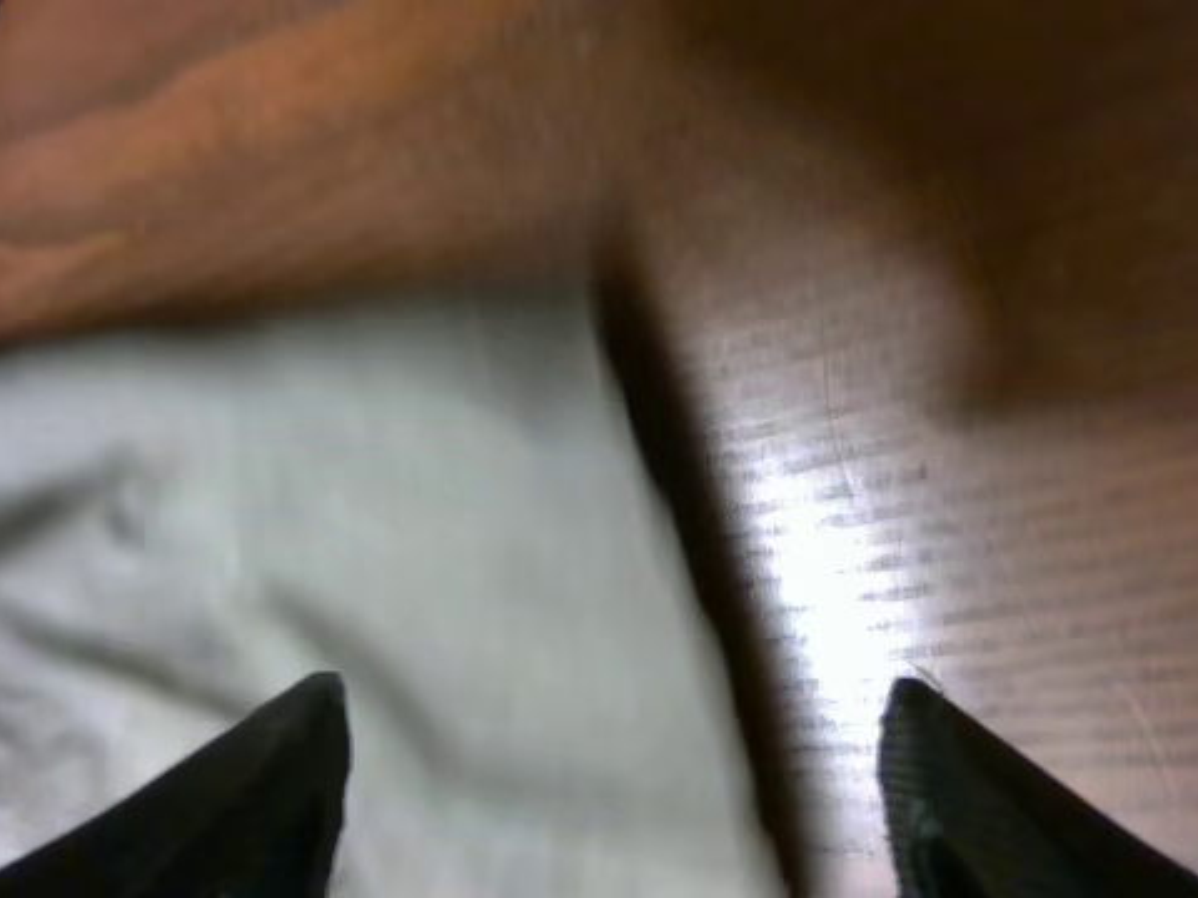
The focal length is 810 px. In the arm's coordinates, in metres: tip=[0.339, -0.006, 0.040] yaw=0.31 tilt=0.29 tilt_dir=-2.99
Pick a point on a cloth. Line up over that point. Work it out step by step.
Cloth: pixel (155, 522)
Spot straight below the gripper: (704, 533)
Offset right in the picture ≈ -0.137 m
Offset up in the picture ≈ -0.024 m
Picture right, in the arm's axes = (cos(yaw), sin(yaw)) = (cos(0.31), sin(0.31)) = (0.952, 0.305)
Picture up, in the arm's axes = (-sin(yaw), cos(yaw)) = (-0.305, 0.952)
Move = offset right × picture right + offset up × picture up = -0.137 × (0.952, 0.305) + (-0.024) × (-0.305, 0.952) = (-0.123, -0.065) m
New position = tip + move = (0.339, -0.006) + (-0.123, -0.065) = (0.216, -0.071) m
Length of the move = √((-0.123)² + (-0.065)²) = 0.139 m
Lined up to begin with (within 0.02 m)? 0.139 ≥ 0.02, so no
